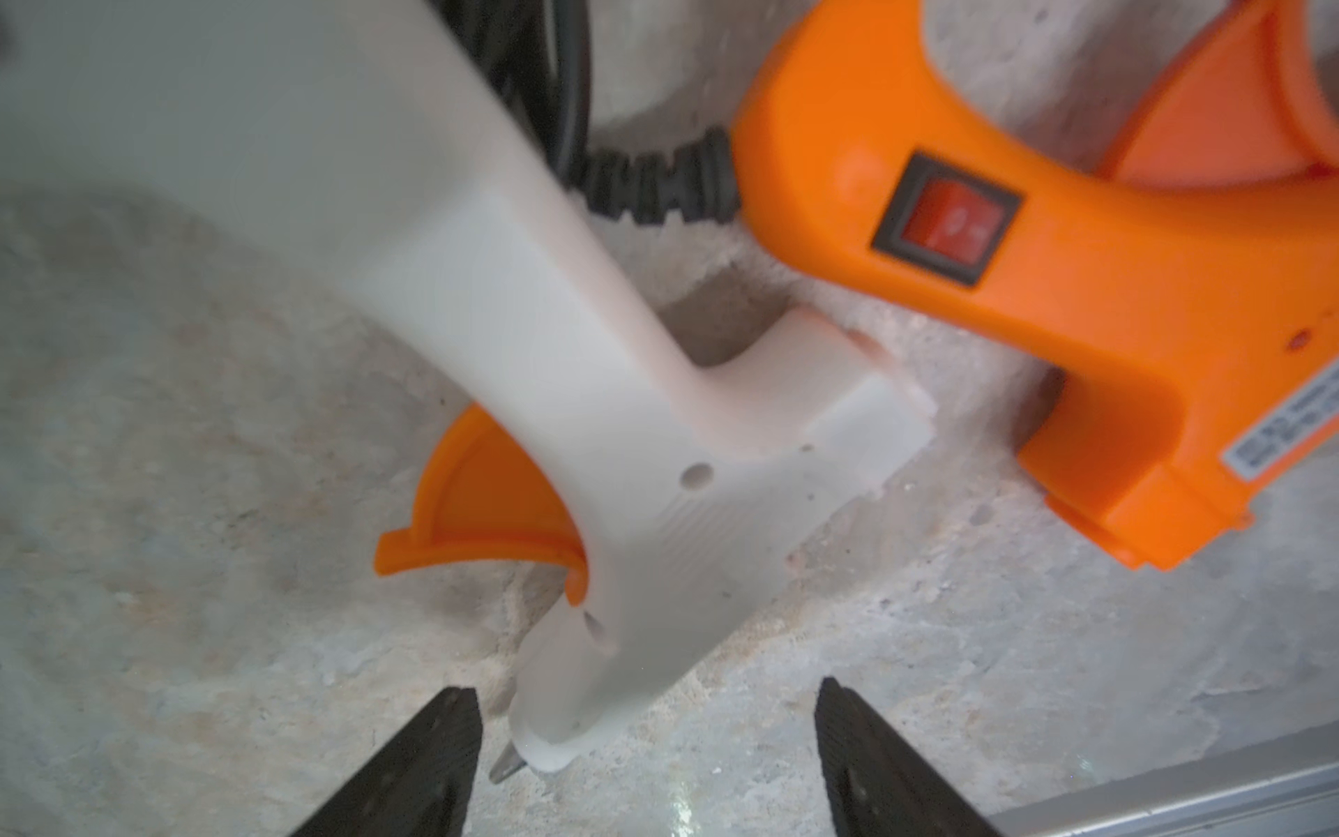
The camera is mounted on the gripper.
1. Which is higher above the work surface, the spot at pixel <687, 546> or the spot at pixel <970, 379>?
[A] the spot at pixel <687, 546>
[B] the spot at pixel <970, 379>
[A]
